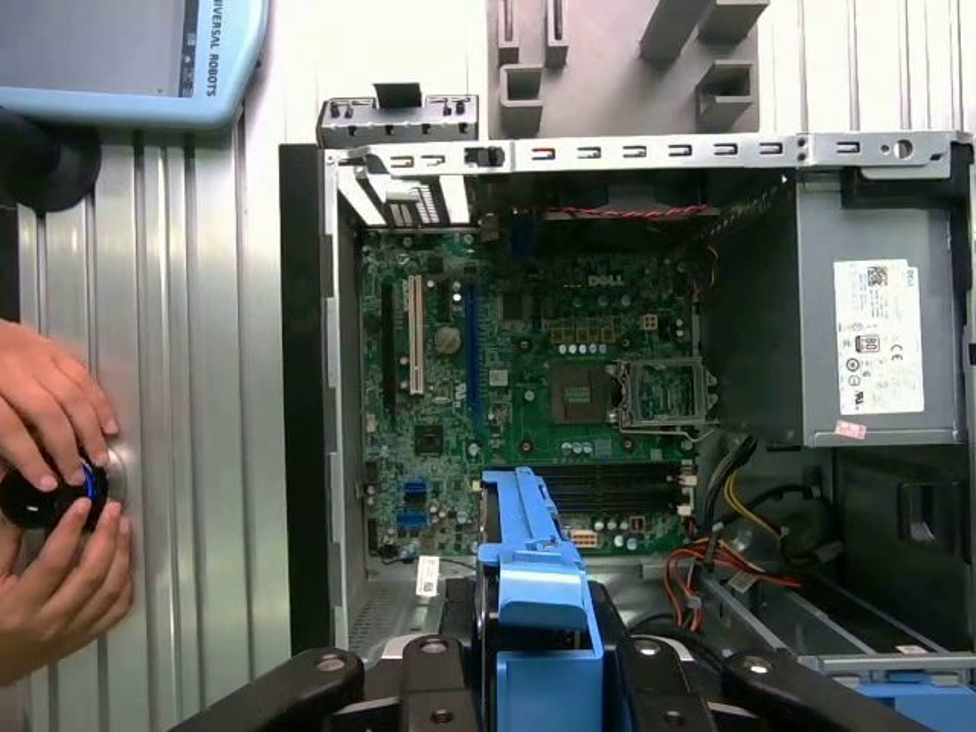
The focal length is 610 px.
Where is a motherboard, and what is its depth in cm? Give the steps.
Position in the image: (510, 357)
Opposite edges: (365, 394), (706, 394)
Apparent size = 706 − 365 = 341 px
Real size ≈ 24.5 cm
Distance = focal length × real size / apparent size = 610 × 24.5 / 341 = 43.8 cm
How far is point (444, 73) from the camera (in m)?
0.468
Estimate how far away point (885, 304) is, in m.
0.302
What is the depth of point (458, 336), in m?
0.438
